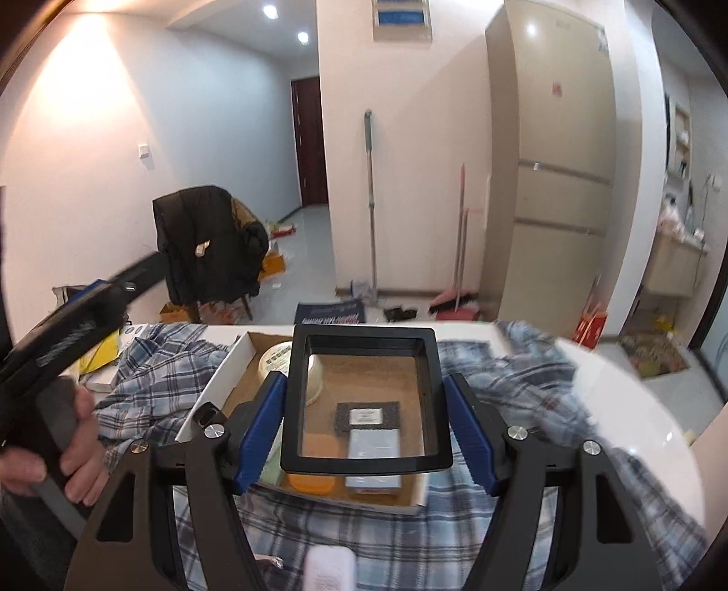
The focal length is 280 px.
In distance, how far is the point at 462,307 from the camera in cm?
162.1

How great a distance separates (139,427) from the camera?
0.238 m

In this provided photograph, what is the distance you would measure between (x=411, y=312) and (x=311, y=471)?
158.8 cm

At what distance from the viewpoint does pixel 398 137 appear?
4.320 feet

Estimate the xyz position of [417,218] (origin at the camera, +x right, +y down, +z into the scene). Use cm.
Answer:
(31.4, -48.7, 153.7)

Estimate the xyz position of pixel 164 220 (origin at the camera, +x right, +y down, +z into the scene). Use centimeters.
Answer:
(-102.1, -42.7, 112.9)

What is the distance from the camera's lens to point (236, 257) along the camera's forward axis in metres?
1.325

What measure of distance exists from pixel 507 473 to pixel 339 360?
0.089 metres

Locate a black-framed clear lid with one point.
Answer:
[366,400]

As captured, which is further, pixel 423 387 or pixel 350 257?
pixel 350 257

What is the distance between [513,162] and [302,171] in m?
3.699

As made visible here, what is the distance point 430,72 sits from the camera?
107.9 centimetres

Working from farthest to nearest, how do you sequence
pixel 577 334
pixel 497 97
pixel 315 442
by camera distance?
pixel 577 334
pixel 497 97
pixel 315 442

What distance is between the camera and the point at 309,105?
10.990ft

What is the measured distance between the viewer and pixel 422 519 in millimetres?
184

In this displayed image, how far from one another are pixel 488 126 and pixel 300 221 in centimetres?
287.8

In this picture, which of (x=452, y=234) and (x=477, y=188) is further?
(x=452, y=234)

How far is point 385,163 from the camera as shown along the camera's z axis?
140.6cm
